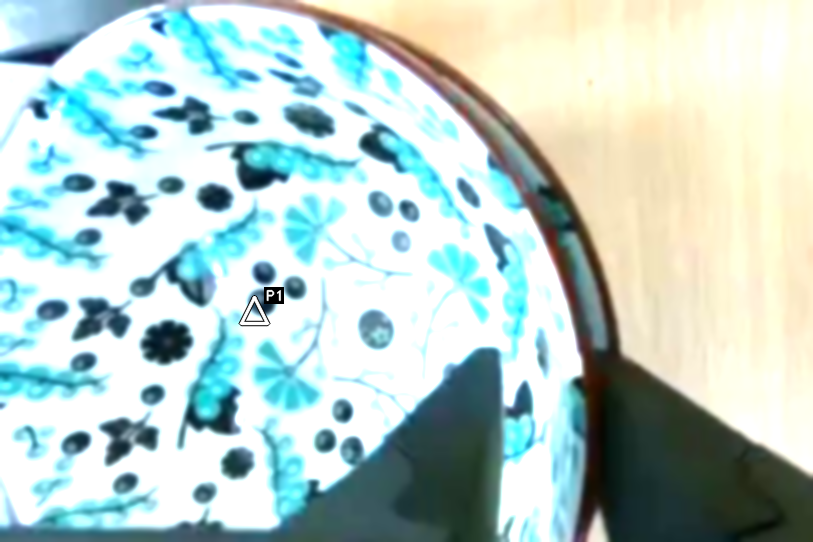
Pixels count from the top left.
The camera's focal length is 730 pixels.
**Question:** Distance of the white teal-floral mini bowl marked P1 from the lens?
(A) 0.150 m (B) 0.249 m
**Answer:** A

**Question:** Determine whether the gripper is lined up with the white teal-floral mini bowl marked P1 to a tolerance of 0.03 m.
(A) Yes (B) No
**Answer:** B

